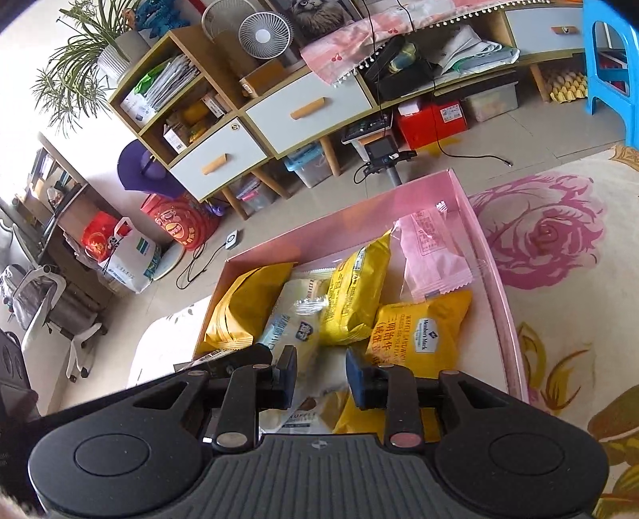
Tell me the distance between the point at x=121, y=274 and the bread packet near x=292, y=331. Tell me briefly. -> Looks like 159.1 centimeters.
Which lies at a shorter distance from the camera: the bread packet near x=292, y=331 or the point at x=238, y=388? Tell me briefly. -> The point at x=238, y=388 is in front.
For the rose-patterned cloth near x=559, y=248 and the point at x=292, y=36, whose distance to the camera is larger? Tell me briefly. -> The point at x=292, y=36 sits farther back.
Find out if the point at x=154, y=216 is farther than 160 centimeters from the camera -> nope
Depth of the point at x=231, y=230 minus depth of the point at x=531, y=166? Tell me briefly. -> 63.1 centimeters farther.
